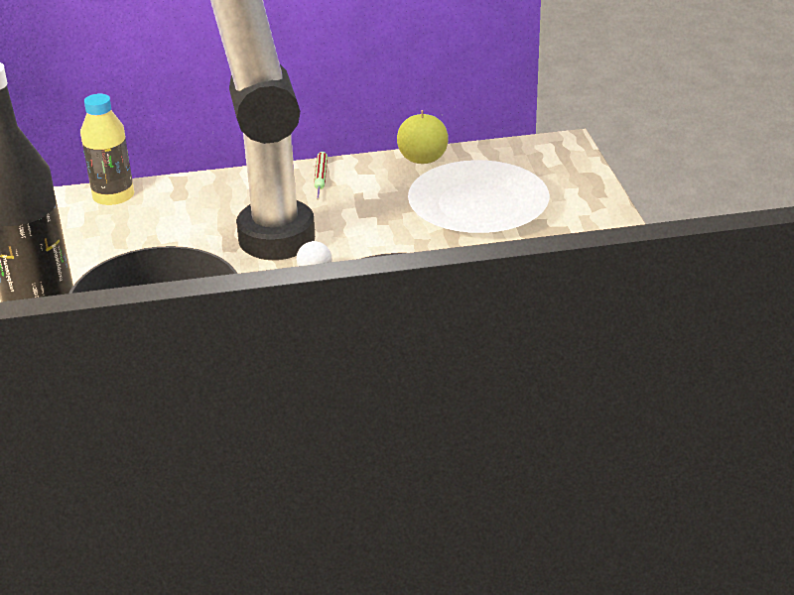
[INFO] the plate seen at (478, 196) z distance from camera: 1.62 metres
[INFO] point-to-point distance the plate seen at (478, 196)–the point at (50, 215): 0.53 metres
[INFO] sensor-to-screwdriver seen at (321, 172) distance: 1.66 metres
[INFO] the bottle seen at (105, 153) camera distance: 1.59 metres
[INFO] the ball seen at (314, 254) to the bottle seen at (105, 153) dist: 0.31 metres
